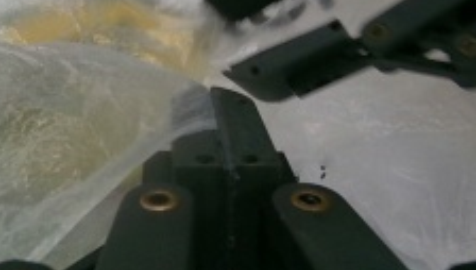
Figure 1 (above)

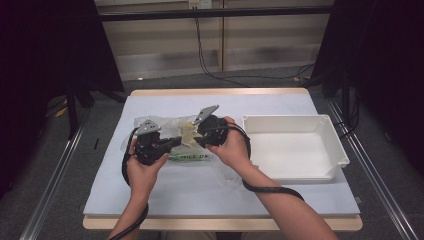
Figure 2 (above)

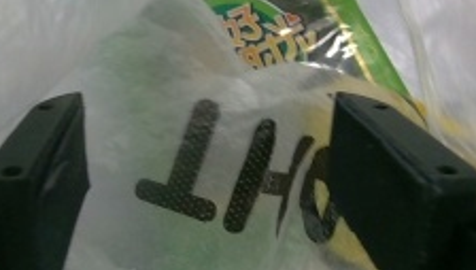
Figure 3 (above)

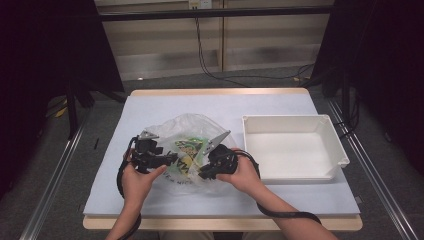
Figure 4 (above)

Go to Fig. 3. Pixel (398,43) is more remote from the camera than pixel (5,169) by 14cm.
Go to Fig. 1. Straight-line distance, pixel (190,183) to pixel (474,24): 9cm.
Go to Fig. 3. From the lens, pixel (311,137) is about 17cm away.
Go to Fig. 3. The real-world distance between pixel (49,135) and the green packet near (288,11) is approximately 13cm.
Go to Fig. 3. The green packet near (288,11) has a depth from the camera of 19cm.
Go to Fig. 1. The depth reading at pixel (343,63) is 15cm.
